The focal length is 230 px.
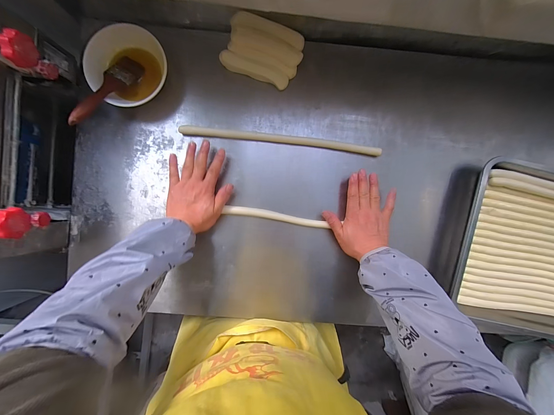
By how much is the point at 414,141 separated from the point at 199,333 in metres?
0.610

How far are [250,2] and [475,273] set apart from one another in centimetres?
68.5

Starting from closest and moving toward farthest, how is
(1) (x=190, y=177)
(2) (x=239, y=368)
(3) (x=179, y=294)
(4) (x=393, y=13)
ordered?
(2) (x=239, y=368)
(4) (x=393, y=13)
(1) (x=190, y=177)
(3) (x=179, y=294)

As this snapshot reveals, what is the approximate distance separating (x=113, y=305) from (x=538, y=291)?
837 millimetres

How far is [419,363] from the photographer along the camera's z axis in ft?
1.047

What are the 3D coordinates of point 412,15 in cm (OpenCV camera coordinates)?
(19.1, -27.2, 32.9)

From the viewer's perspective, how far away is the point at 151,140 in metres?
0.488

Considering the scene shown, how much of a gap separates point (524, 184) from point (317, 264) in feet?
1.545

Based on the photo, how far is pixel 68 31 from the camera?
1.583 ft

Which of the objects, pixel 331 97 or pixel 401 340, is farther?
pixel 331 97

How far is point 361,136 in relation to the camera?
19.73 inches

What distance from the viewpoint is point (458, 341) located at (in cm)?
30.2

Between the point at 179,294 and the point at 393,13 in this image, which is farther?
the point at 179,294

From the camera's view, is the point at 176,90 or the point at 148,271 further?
the point at 176,90

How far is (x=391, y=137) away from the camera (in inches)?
19.81

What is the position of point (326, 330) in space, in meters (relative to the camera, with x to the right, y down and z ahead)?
(0.127, 0.320, 0.604)

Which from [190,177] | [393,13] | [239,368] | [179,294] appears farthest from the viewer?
[179,294]

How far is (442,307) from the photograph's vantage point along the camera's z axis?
0.337m

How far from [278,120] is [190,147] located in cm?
19.0

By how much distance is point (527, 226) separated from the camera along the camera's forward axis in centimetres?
49.8

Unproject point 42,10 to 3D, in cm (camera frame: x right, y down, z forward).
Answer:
(-43.9, -36.9, 43.6)

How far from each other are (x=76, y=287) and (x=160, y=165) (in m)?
0.285

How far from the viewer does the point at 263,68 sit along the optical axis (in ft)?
1.547
